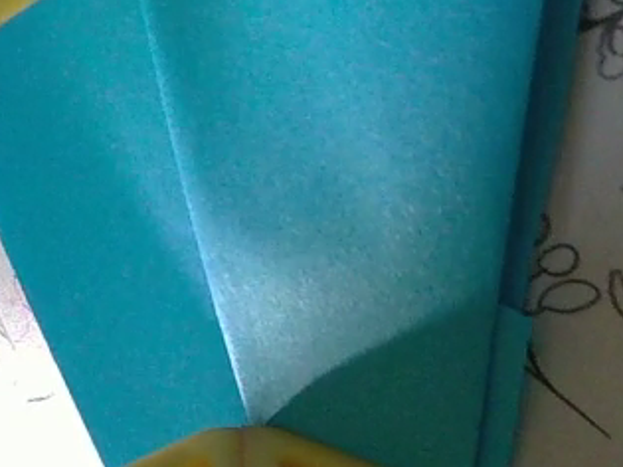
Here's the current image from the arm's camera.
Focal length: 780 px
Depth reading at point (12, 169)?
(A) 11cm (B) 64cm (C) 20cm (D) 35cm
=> A
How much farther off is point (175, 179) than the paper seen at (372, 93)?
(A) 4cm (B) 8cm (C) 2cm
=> C
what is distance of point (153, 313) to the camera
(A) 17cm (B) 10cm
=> B
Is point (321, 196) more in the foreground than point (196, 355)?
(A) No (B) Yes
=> B
